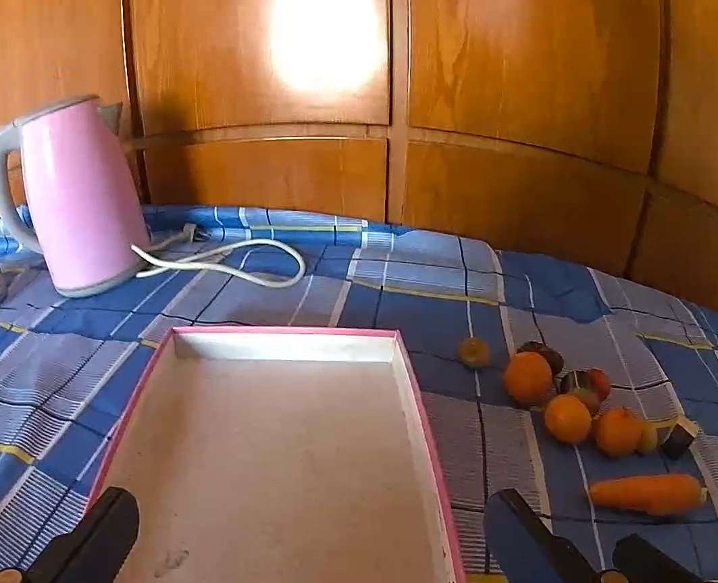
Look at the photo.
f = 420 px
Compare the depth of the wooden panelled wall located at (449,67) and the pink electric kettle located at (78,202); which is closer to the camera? The pink electric kettle
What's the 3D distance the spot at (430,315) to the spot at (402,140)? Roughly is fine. 10in
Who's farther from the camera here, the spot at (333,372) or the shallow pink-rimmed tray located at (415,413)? The spot at (333,372)
